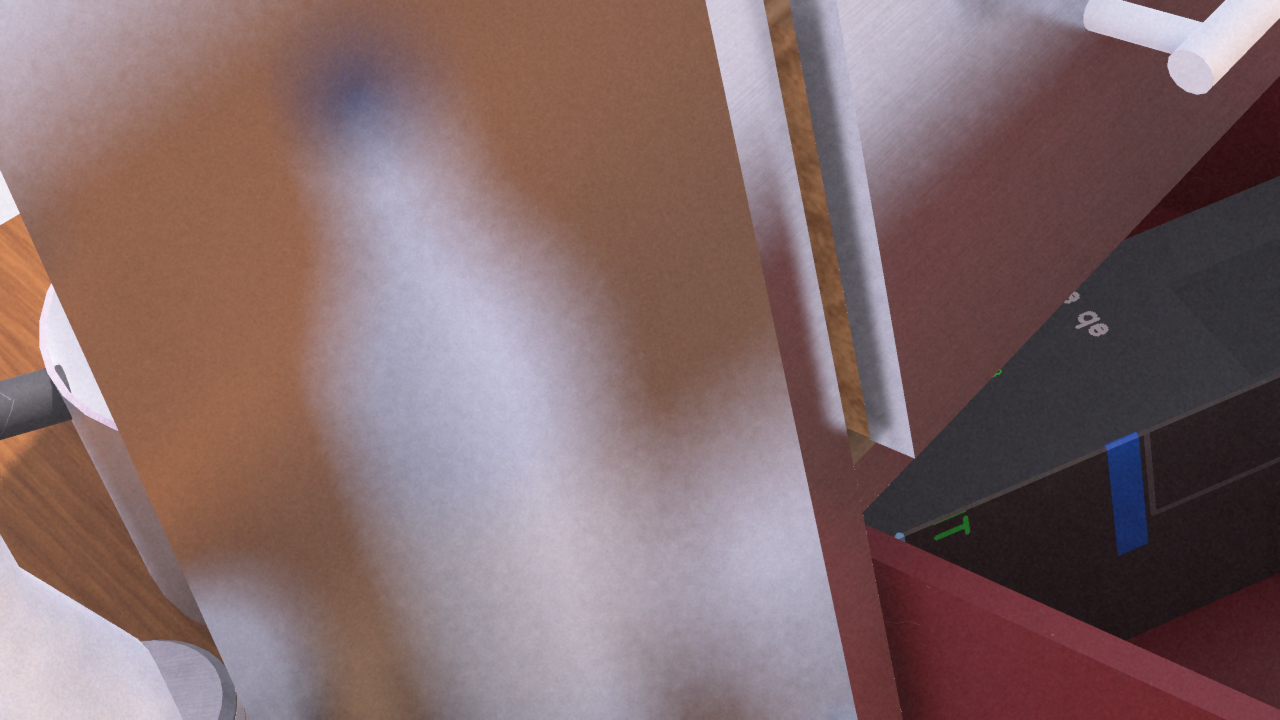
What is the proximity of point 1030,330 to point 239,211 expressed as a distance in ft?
0.676

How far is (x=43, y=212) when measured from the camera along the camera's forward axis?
2.385ft

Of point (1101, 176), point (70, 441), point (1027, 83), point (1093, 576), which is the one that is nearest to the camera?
point (1027, 83)

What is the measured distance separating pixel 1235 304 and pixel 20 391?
49.0 cm

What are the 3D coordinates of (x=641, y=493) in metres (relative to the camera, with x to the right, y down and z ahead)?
(0.000, 0.031, 0.591)

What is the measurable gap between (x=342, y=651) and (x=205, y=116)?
0.737 ft

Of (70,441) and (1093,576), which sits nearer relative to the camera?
(1093,576)

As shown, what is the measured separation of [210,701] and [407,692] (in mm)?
186

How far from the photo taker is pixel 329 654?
0.795 metres

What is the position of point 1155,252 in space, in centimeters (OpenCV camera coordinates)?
(14.3, -3.0, 69.8)

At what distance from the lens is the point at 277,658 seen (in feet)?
2.722

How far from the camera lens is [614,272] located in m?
0.538

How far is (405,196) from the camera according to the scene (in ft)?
1.897

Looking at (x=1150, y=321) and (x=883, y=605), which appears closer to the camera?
(x=883, y=605)

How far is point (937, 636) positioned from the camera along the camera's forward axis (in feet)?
1.938

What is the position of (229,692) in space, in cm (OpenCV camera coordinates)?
(-15.3, 12.4, 93.7)

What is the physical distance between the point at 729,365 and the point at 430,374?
0.119 meters

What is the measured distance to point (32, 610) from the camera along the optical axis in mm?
695

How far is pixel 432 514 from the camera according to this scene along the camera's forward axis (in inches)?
26.66

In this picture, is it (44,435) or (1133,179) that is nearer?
(1133,179)

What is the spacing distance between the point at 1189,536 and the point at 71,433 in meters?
0.600

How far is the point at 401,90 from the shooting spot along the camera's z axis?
0.550 metres

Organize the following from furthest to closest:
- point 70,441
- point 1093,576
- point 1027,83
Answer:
point 70,441
point 1093,576
point 1027,83
